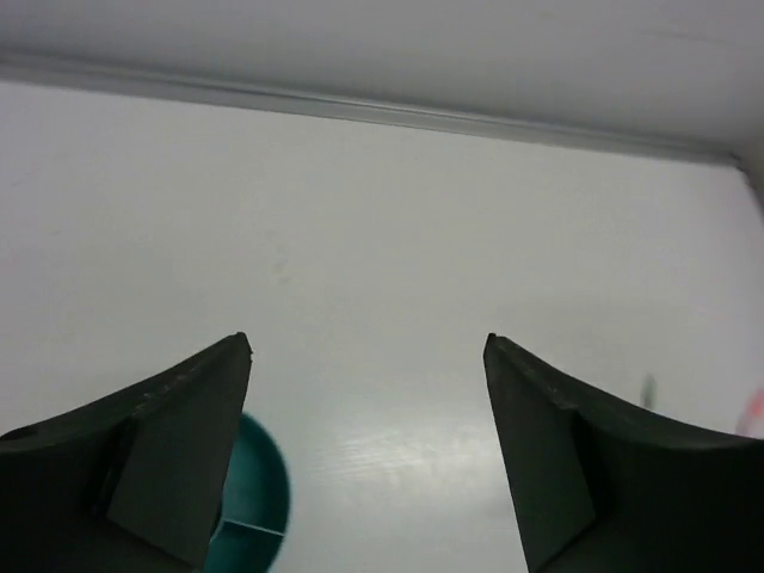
the round teal container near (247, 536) from gripper fingertips ... 260 millimeters
